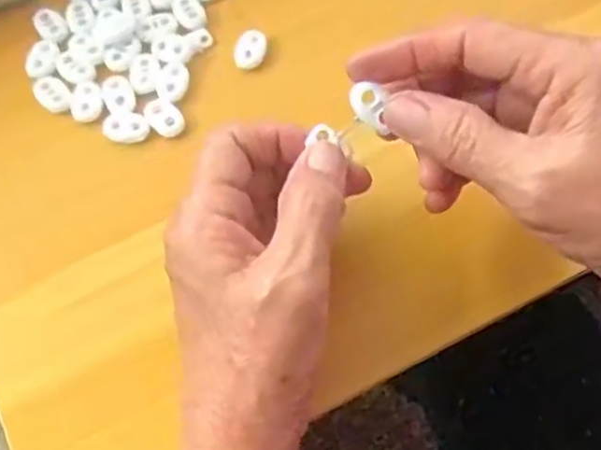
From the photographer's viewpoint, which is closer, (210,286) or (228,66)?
(210,286)

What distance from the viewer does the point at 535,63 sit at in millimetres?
247

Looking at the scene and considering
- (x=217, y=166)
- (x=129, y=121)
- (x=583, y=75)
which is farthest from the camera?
(x=129, y=121)

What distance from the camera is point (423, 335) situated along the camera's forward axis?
1.023 feet

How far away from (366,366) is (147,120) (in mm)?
161

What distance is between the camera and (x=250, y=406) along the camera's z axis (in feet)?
0.800

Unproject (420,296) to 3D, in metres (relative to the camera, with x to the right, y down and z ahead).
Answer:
(0.053, 0.032, 0.321)

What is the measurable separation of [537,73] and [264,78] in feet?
0.529

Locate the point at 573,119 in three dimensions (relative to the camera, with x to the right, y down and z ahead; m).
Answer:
(0.092, -0.036, 0.241)

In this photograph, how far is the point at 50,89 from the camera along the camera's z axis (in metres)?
0.367

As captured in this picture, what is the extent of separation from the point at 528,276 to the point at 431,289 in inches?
1.65

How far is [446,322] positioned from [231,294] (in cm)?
11.0

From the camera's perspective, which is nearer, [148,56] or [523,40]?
[523,40]

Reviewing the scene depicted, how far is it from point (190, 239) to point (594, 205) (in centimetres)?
13.8

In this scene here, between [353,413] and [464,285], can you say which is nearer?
[464,285]

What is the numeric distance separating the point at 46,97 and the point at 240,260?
0.172 m

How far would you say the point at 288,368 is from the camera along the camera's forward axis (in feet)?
0.799

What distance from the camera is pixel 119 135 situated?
354 mm

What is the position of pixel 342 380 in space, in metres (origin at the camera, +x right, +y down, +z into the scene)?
(0.018, 0.066, 0.304)

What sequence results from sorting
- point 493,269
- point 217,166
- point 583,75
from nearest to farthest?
1. point 583,75
2. point 217,166
3. point 493,269

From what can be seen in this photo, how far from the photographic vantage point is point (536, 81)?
0.816ft

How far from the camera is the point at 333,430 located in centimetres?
81.2

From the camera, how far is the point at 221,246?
25.5 cm
